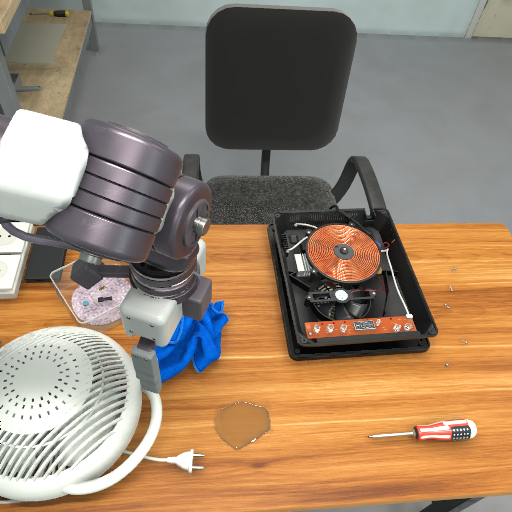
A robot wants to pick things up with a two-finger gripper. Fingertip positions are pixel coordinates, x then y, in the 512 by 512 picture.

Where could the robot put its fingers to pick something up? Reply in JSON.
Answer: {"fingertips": [[417, 421], [423, 447]]}

